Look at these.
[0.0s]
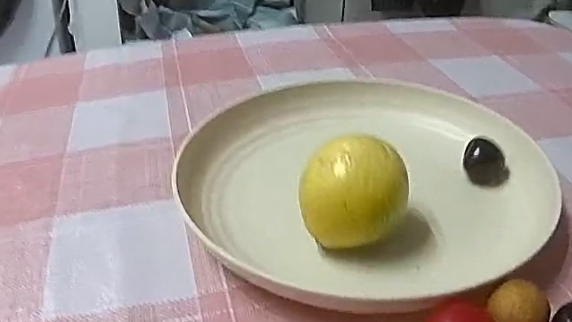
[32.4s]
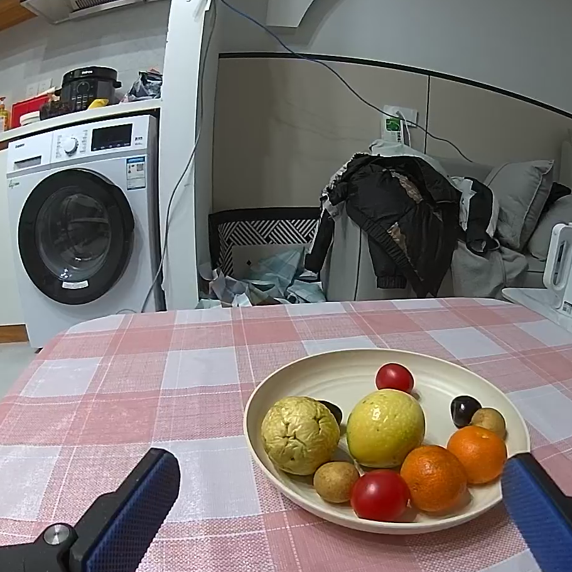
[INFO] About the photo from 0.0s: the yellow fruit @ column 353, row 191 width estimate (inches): 2.0
